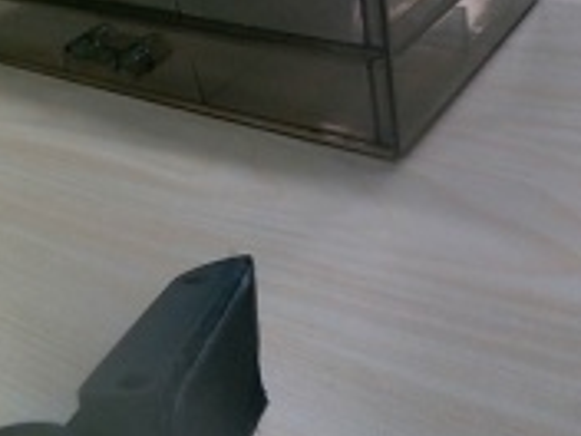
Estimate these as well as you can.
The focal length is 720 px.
Input: From where this photo was taken, how far away is the spot at pixel x=344, y=176, in cm? Round it.
Output: 22 cm.
Input: What distance is the spot at pixel x=529, y=117 from the camera at, in cm? Round it.
Output: 23 cm.
Input: i need the depth for the spot at pixel x=387, y=123
Use cm. Round it.
Output: 21 cm.
Input: Guess how far the spot at pixel x=70, y=322 is from the lens. Use cm. Round it.
Output: 19 cm.
Input: depth check: the spot at pixel x=457, y=371 vs the spot at pixel x=34, y=355, which is farther
Output: The spot at pixel x=34, y=355.
